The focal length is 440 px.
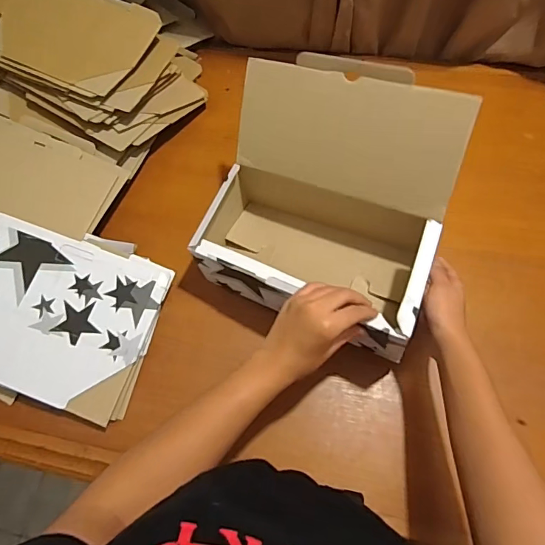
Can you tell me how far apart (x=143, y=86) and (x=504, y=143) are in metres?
0.596

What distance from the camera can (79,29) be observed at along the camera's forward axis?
2.179ft

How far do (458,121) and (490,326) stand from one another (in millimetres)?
300

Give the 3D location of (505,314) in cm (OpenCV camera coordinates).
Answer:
(31.0, 5.0, 63.9)

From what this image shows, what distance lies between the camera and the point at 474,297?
65.5cm

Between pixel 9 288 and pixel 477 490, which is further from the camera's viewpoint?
pixel 9 288

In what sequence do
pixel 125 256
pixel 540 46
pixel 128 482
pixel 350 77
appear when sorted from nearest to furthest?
pixel 128 482
pixel 350 77
pixel 125 256
pixel 540 46

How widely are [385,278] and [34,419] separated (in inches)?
19.20

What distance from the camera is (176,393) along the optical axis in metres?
0.603

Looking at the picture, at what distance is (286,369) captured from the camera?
1.502ft

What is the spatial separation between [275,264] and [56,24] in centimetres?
54.1

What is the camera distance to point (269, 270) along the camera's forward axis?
536 mm

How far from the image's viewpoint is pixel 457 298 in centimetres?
50.8

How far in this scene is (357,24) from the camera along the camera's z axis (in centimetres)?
76.6

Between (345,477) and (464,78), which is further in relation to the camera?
(464,78)

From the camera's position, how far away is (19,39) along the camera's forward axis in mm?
659

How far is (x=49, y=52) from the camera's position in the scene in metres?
0.647

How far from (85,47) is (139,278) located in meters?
0.395

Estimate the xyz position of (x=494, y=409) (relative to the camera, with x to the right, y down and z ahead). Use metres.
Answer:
(0.197, 0.117, 0.439)

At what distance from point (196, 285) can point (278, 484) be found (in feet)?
1.005

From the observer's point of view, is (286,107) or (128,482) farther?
(286,107)

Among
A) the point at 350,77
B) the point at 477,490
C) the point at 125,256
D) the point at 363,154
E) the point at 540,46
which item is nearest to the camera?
the point at 477,490

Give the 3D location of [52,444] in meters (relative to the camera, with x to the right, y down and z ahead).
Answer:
(-0.277, 0.210, 0.572)
